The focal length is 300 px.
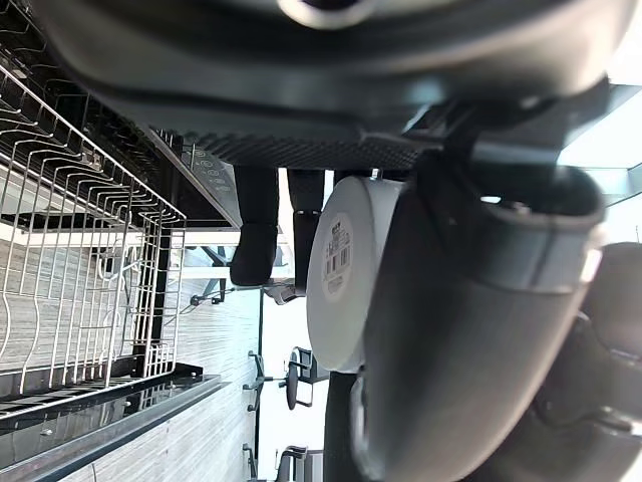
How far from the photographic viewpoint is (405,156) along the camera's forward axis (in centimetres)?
8.2

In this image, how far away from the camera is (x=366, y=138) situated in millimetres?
62

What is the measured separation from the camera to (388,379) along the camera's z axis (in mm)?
60

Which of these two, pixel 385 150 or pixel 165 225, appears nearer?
pixel 385 150

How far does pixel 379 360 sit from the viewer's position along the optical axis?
2.48 inches

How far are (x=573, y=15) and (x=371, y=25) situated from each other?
0.03 metres

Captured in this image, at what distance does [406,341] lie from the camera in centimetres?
5.7

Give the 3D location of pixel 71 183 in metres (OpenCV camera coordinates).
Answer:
(-0.403, -0.110, 0.454)

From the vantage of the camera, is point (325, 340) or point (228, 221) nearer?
point (325, 340)

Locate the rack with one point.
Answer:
(81, 250)

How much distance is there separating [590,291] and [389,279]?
47 mm

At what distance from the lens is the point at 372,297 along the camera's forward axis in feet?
0.23

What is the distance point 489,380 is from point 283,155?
76mm

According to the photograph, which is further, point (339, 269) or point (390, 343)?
point (339, 269)

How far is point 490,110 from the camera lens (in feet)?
0.15

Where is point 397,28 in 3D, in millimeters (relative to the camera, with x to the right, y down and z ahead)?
(8, -28, 38)

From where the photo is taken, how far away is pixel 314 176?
0.14 m

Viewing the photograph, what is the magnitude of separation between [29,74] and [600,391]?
0.47 metres
